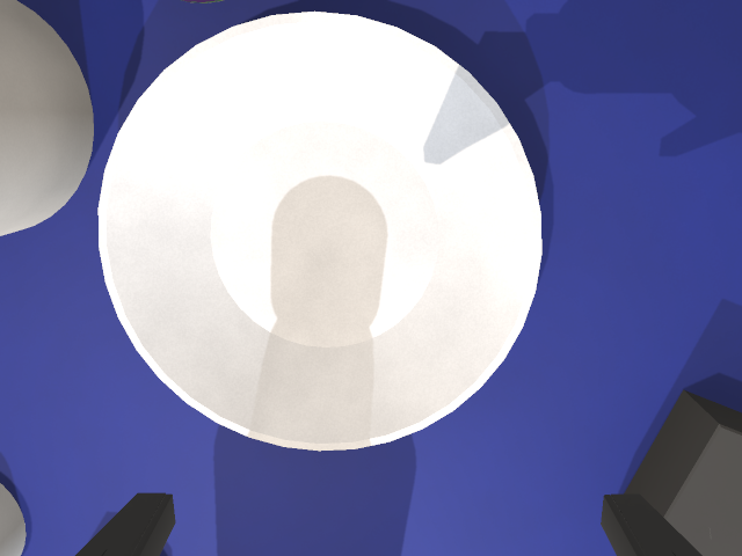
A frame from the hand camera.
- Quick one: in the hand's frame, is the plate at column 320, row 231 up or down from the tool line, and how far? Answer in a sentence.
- Viewed through the wrist-mounted camera, the plate at column 320, row 231 is displaced vertically from the gripper's boresight by 0.5 inches up.
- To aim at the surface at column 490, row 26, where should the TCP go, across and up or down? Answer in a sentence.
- In the plane perpendicular to the gripper's axis, the tool must move to align with the surface at column 490, row 26 by 1.5 inches to the right and 3.4 inches up.
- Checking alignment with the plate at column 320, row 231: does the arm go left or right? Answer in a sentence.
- Horizontally, the plate at column 320, row 231 is offset from the gripper to the left.
